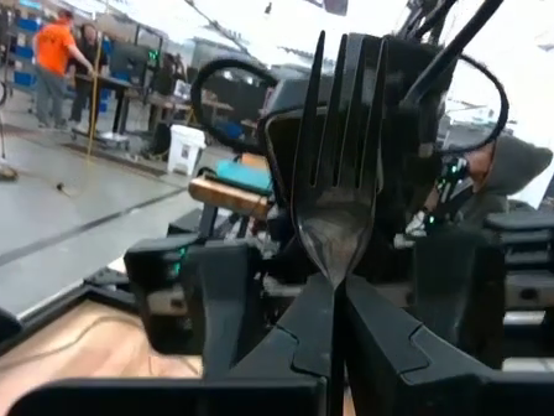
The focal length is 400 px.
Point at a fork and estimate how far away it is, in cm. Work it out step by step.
Location: (336, 162)
Edge pixels: (296, 157), (379, 165)
Apparent size = sqrt((379 - 296)^2 + (165 - 157)^2) = 83 px
Real size ≈ 2.4 cm
Distance from the camera = focal length * real size / apparent size = 400 * 2.4 / 83 = 11.6 cm
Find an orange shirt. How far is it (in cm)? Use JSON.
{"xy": [53, 37], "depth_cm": 441.4}
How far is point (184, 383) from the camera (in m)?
0.035
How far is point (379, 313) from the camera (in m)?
0.080
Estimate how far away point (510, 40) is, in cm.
435.3
